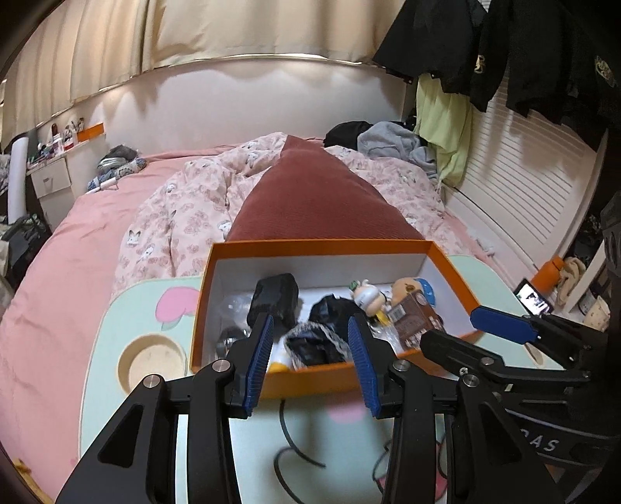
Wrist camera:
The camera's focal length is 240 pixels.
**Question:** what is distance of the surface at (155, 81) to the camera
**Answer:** The surface at (155, 81) sits about 32.5 in away.

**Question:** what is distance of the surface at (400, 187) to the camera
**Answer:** The surface at (400, 187) sits about 31.7 in away.

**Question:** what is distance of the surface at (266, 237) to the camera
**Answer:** The surface at (266, 237) sits about 11.7 in away.

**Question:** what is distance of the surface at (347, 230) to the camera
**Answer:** The surface at (347, 230) sits about 12.2 in away.

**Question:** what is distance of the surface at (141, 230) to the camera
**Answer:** The surface at (141, 230) sits about 23.3 in away.

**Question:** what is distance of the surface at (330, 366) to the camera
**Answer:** The surface at (330, 366) sits about 5.2 in away.

